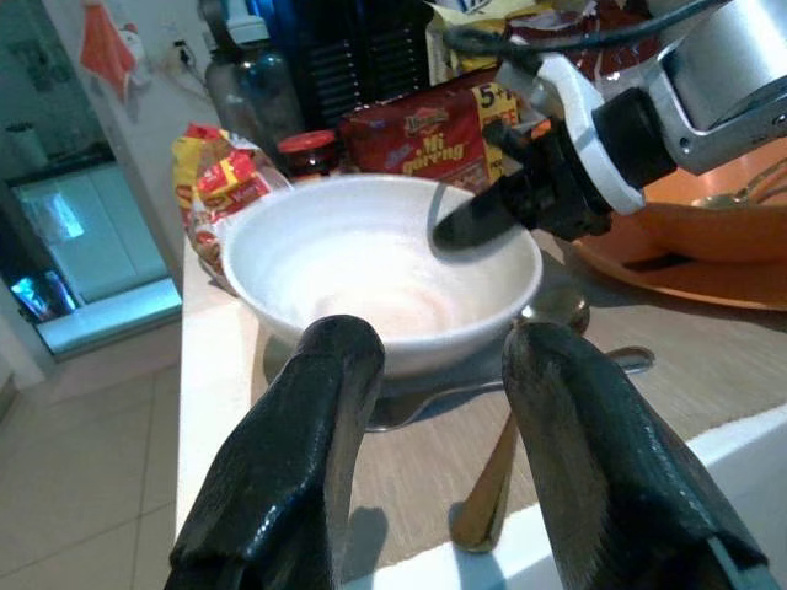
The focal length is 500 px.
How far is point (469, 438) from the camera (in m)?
0.25
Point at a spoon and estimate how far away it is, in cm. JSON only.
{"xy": [492, 478], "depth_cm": 22.2}
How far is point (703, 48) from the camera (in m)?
0.21
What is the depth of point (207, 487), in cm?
6.2
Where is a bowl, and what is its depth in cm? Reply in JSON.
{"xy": [369, 277], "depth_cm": 33.6}
